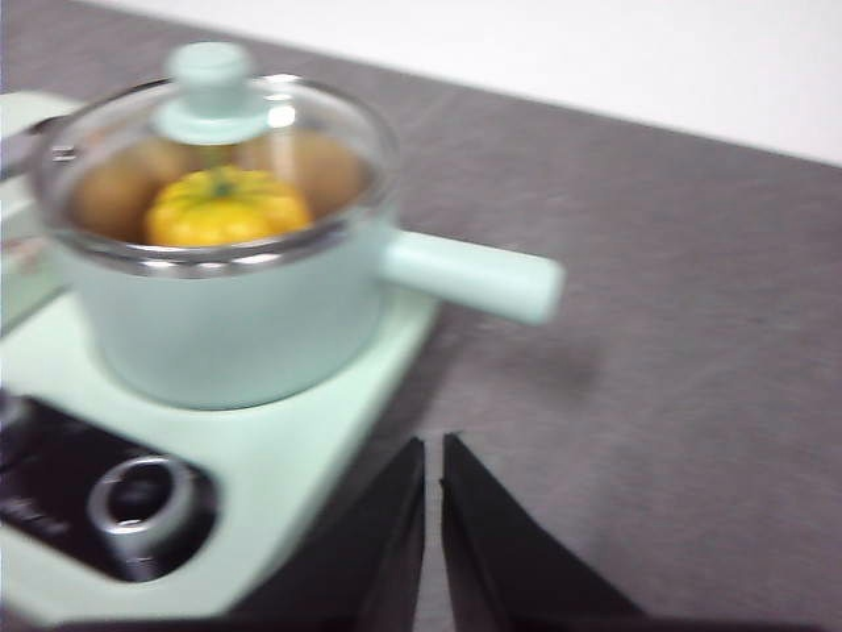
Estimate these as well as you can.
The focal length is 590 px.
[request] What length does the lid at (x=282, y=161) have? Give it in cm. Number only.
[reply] 15.4
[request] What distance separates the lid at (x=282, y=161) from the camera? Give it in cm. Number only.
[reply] 33.2
